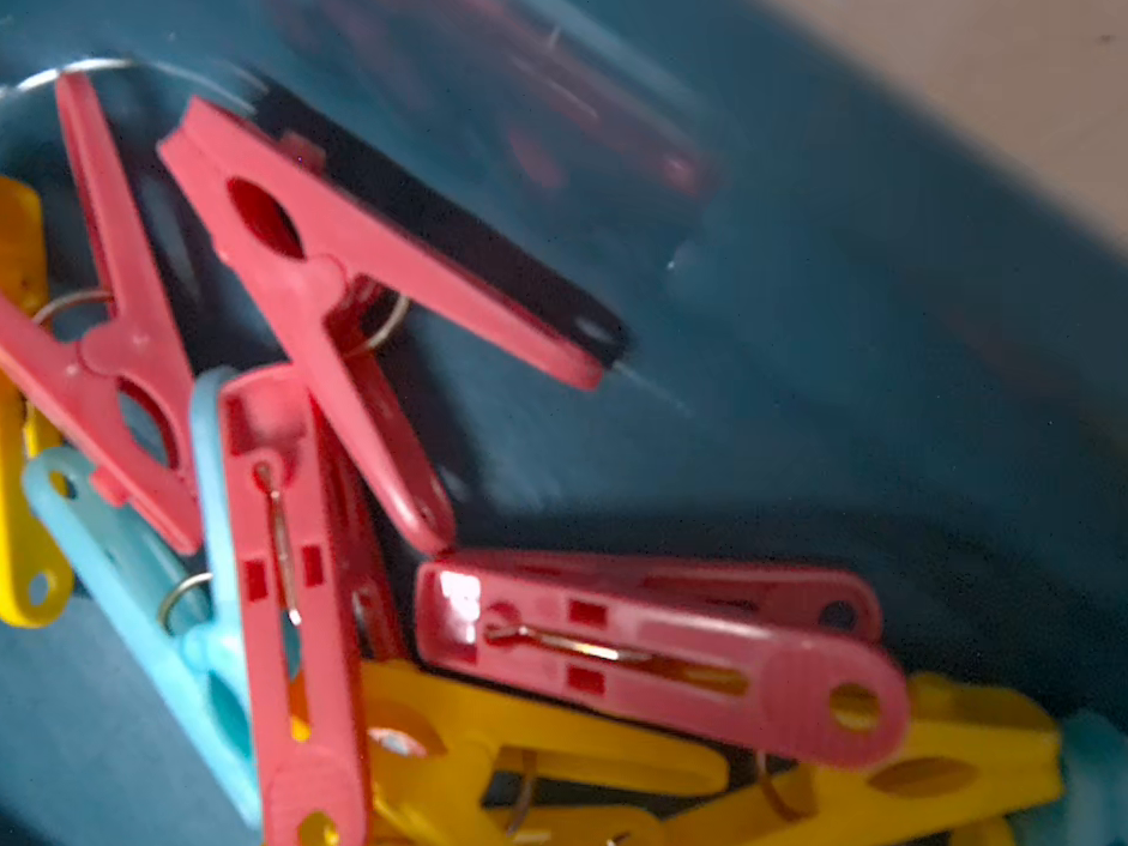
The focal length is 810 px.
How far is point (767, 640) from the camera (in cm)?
8.6
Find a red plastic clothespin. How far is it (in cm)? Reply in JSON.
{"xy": [291, 536], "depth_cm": 9.7}
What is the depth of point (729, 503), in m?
0.106
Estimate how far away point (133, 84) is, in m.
0.108
